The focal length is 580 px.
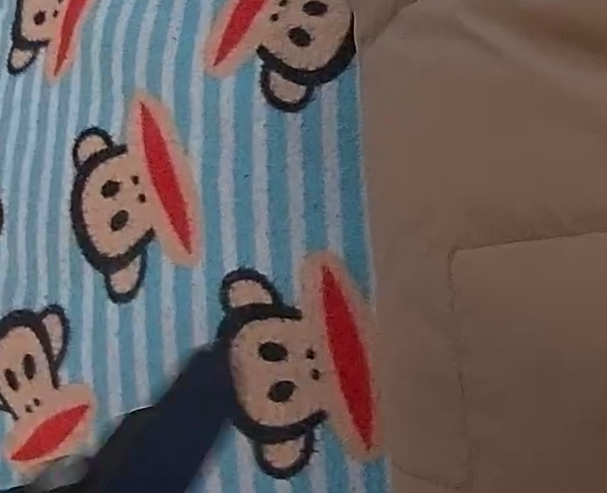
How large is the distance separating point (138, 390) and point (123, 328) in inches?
1.08

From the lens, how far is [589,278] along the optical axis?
0.11 meters

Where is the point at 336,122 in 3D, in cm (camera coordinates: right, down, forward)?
(1.3, -5.1, 23.9)

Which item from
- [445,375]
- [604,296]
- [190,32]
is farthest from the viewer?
[190,32]

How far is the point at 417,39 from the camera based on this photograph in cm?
14.5

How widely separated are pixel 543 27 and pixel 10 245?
266mm

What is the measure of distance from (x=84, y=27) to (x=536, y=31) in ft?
0.80

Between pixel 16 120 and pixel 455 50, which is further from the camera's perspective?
pixel 16 120

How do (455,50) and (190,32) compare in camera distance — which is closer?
(455,50)

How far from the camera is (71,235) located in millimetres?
266

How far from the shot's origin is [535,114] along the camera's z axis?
121 mm

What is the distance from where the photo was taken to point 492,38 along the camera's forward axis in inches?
5.03

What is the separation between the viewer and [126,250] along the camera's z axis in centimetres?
25.6

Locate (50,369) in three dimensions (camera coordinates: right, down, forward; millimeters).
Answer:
(-124, 59, 257)

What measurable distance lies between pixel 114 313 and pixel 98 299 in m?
0.01

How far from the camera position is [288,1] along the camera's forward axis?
0.822 feet

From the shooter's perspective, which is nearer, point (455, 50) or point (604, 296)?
point (604, 296)

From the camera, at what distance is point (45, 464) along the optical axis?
25.3 centimetres

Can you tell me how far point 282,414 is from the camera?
0.23 meters

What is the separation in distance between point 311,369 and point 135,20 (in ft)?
0.61

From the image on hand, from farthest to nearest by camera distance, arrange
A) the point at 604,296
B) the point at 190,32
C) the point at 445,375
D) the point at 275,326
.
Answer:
the point at 190,32 > the point at 275,326 > the point at 445,375 > the point at 604,296

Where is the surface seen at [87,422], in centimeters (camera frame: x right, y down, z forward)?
(-10.4, 8.1, 24.9)
